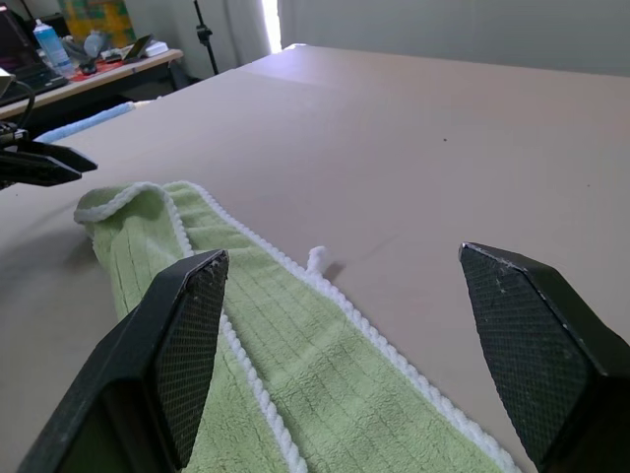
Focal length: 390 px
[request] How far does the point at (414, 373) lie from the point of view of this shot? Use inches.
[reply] It's about 8 inches away.
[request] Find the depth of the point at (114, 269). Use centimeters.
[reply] Its depth is about 33 centimeters.
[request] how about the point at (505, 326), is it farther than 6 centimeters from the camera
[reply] yes
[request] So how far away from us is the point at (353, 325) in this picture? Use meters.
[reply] 0.24 meters.
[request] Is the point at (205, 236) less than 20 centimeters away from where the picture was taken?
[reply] no
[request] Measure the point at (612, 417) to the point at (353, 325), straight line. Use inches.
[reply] The distance is about 7 inches.
